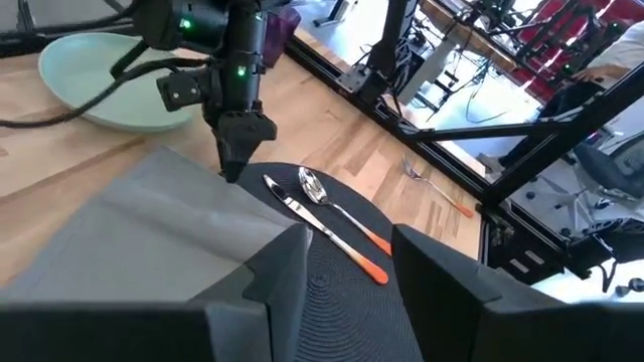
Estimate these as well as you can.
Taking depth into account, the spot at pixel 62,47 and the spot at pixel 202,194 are eleven inches apart.
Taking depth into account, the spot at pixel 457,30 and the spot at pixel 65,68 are seventy-three inches apart.
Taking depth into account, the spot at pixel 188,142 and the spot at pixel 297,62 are sixteen inches apart.
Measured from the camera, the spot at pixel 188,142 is eighteen inches away.
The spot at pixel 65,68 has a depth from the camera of seventeen inches.
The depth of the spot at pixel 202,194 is sixteen inches.
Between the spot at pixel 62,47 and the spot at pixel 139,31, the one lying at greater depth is the spot at pixel 62,47.
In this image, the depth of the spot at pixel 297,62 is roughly thirty inches.
